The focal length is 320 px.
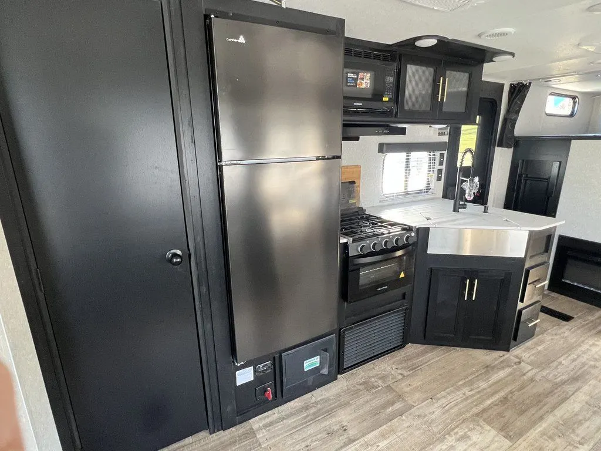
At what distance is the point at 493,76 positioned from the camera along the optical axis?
3.26 meters

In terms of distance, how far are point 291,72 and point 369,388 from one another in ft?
6.62

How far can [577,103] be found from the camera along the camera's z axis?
454cm

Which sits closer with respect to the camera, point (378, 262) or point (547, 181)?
point (378, 262)

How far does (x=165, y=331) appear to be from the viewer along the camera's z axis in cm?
158

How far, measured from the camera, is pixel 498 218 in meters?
2.57

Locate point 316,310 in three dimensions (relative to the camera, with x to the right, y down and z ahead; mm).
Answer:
(93, 511, 1902)

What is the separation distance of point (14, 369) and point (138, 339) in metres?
0.51

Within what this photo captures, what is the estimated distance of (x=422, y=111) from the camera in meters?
2.35

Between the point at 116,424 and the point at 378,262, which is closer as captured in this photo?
the point at 116,424

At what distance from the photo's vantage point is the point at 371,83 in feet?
6.89

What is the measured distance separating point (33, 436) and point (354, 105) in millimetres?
2190

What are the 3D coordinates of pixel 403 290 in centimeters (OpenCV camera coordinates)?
(78, 49, 240)

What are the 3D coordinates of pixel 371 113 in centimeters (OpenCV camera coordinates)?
(48, -77, 217)

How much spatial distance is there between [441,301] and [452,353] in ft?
1.44

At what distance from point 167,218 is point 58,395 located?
2.88 ft

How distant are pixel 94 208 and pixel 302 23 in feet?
4.20

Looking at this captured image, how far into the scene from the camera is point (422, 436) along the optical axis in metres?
1.81

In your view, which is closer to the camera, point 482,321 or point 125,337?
point 125,337

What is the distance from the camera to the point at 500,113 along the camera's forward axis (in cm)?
353

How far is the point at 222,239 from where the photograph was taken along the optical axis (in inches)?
62.6

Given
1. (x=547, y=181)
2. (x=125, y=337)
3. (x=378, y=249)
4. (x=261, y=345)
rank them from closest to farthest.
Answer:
(x=125, y=337)
(x=261, y=345)
(x=378, y=249)
(x=547, y=181)

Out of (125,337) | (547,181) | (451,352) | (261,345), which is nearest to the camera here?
(125,337)
